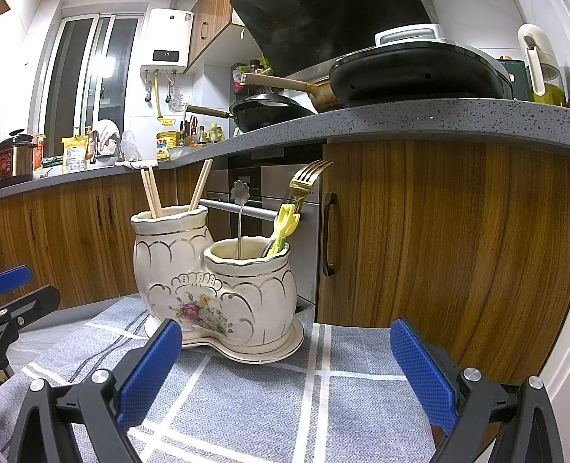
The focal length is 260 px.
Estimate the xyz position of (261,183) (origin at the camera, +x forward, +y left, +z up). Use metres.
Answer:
(0.623, 0.056, 0.117)

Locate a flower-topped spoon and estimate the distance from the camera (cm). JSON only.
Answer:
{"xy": [240, 193], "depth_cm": 29.3}

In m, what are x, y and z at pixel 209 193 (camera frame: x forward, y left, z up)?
(0.915, 0.275, 0.143)

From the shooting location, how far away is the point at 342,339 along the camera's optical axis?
0.276 metres

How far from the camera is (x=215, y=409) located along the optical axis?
0.178 metres

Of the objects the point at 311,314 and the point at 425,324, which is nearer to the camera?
the point at 425,324

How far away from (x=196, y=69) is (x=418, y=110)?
1851mm

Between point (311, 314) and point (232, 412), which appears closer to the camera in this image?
point (232, 412)

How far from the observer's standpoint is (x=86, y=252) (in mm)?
1035

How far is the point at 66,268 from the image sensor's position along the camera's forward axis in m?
0.969

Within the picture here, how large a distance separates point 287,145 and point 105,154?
1.442m

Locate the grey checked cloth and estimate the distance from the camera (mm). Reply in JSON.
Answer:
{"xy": [253, 416], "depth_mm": 173}

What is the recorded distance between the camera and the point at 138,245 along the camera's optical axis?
0.731 feet

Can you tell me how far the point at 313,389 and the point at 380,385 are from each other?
0.064m

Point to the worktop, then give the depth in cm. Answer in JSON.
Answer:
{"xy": [413, 125], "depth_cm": 28.1}

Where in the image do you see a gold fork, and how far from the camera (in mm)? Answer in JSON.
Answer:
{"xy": [308, 180], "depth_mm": 252}

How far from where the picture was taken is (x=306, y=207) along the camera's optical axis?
1.673 feet

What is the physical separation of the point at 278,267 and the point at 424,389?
0.164m

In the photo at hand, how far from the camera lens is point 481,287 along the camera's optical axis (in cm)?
25.2

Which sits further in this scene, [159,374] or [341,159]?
[341,159]

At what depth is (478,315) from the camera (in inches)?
10.07
